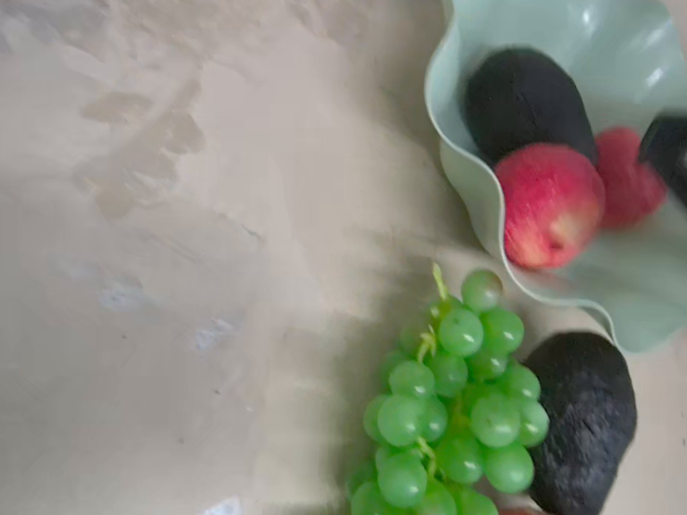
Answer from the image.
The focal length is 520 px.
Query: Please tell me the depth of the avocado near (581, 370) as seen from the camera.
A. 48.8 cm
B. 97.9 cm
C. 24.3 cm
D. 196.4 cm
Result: C. 24.3 cm
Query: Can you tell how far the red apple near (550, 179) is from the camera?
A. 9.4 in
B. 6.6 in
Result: A. 9.4 in
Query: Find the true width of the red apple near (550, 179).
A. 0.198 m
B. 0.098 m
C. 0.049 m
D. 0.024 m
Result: C. 0.049 m
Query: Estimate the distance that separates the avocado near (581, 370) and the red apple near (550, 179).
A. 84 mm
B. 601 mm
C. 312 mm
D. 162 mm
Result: A. 84 mm
